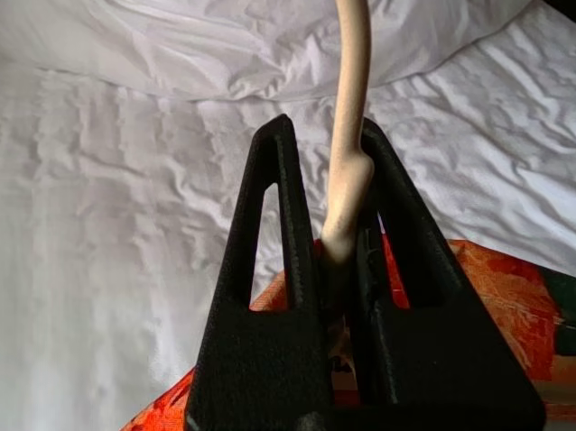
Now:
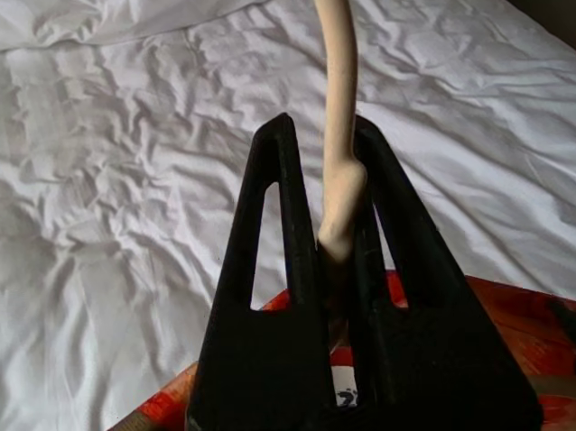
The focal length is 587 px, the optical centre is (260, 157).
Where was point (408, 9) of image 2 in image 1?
[566, 87]
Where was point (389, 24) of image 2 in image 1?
[548, 100]
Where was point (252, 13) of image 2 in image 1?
[415, 81]
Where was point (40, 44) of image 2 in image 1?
[230, 98]
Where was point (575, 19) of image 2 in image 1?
out of view
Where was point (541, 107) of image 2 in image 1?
out of view
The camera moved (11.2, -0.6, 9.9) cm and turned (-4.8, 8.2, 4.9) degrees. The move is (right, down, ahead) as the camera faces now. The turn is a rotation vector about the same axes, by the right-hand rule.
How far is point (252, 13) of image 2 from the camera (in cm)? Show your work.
Same point in image 1: (415, 81)
Lens distortion: small
Without the rotation = (415, 81) rotated by (4.8, -8.2, -4.9) degrees = (321, 24)
Shift in x = 321 - 252 = 69 px
Pixels from centre = 321 - 260 = 61 px
Depth = (focal length * move right - pixels from centre * move ahead) / shift = (587 * 11.2 - 61 * 9.9) / 69 = (6574.4 - 603.9) / 69 = 5970.5 / 69 = 86.5 cm
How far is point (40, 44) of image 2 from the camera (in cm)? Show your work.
Same point in image 1: (230, 98)
Lens distortion: small
Without the rotation = (230, 98) rotated by (4.8, -8.2, -4.9) degrees = (136, 53)
Shift in x = 136 - 40 = 96 px
Pixels from centre = 136 - 260 = -124 px
Depth = (focal length * move right - pixels from centre * move ahead) / shift = (587 * 11.2 - (-124) * 9.9) / 96 = (6574.4 - (-1227.6)) / 96 = 7802 / 96 = 81.3 cm
